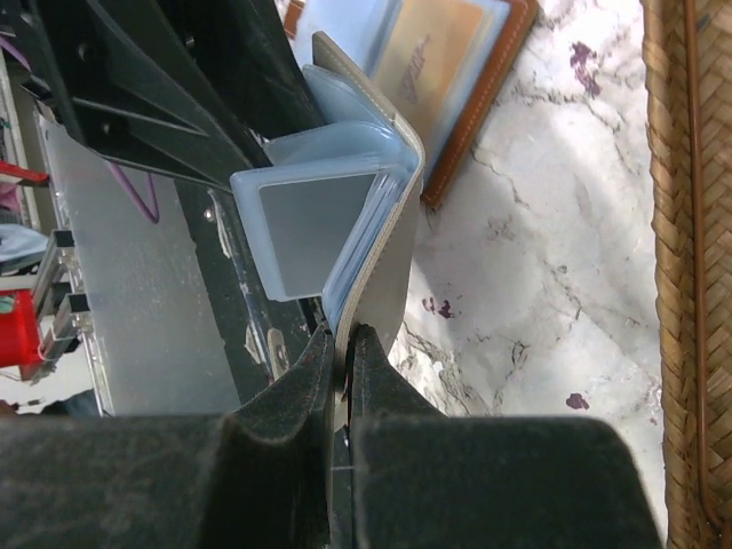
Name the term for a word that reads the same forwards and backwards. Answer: A word that reads the same in both directions is called a palindrome.
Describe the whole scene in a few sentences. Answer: Dark gripper fingers hold a thin, light-coloured item with pale blue, clear-windowed sleeves above a white, marble-patterned surface. Another item with a brown stitched edge lies behind it, and a woven, straw-coloured object runs along the right side. On the left, beyond the edge of the surface, there is a cluttered area with some red objects.
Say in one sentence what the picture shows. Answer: A gripper is holding a thin item with pale blue sleeves over a white marble-patterned surface, next to a woven object.
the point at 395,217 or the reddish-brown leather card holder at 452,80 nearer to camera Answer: The point at 395,217 is nearer.
